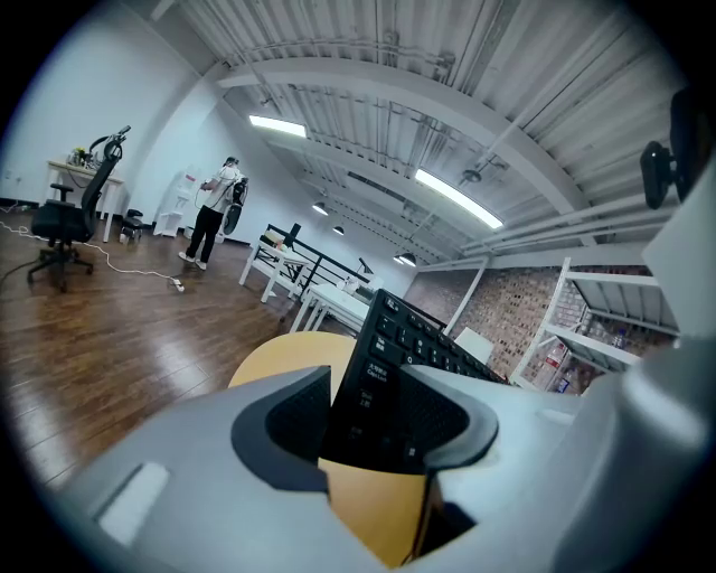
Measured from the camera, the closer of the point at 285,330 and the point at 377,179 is the point at 285,330.
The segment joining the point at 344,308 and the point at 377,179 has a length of 2.62 metres.
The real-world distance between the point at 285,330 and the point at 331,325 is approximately 0.88 metres.
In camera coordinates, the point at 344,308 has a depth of 1.45 metres.
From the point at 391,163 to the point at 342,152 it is 1.03 metres.
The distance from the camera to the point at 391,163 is 2.61 metres.
